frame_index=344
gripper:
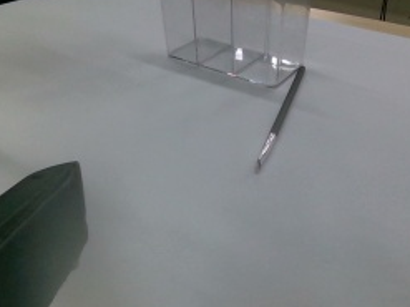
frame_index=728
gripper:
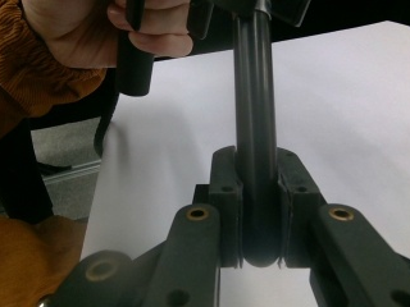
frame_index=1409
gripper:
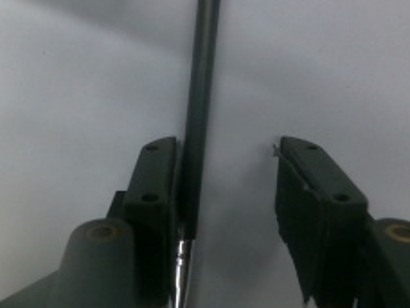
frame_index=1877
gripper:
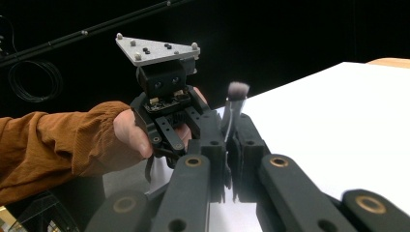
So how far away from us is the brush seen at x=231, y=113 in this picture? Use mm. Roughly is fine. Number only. 79
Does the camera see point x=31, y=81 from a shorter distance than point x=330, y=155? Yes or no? No
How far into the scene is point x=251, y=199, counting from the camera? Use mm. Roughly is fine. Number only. 84
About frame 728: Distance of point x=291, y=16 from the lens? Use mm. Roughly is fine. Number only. 84
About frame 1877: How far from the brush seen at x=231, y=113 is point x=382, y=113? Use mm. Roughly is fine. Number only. 324
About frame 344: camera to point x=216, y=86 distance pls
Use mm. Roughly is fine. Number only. 311
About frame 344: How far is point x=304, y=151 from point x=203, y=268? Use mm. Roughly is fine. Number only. 108
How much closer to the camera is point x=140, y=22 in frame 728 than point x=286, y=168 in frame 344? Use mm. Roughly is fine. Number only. 94
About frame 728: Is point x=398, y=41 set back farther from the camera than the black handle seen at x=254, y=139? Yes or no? Yes
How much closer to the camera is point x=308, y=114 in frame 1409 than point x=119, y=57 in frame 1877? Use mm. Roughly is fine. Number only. 975
